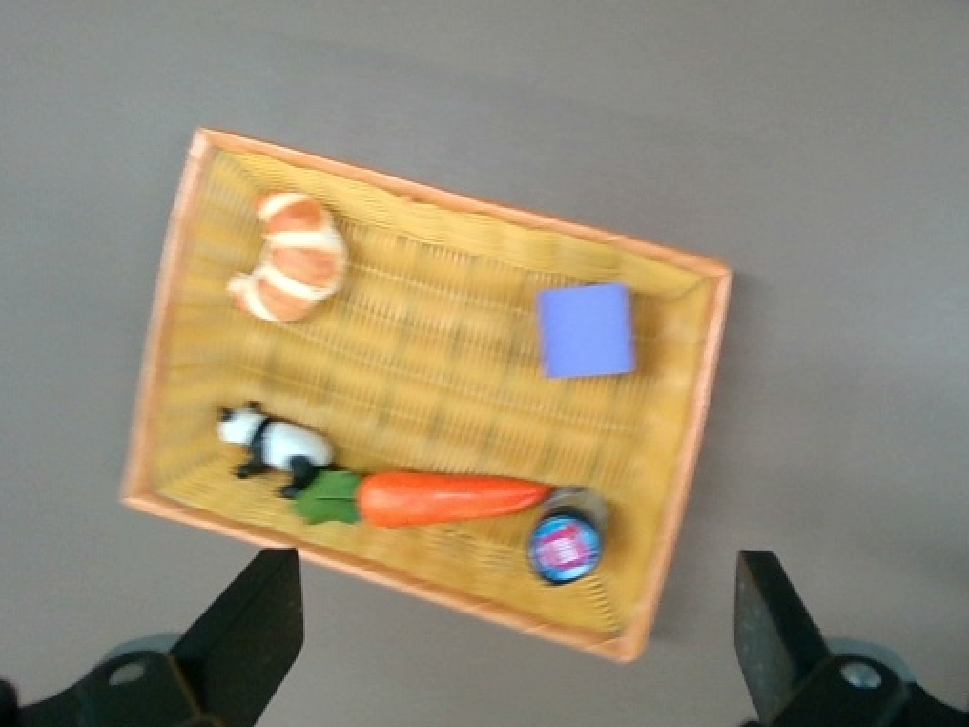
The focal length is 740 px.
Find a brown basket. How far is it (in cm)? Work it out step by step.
Location: (412, 369)
Opposite edges: (151, 325), (693, 467)
Apparent size = sqrt((693 - 151)^2 + (467 - 325)^2) = 560 px
Physical size: about 40.1 cm
Distance from the camera = focal length * physical size / apparent size = 740 * 40.1 / 560 = 53.0 cm
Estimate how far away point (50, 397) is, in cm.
61.1
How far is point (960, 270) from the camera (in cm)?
54.7
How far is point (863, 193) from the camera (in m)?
0.551
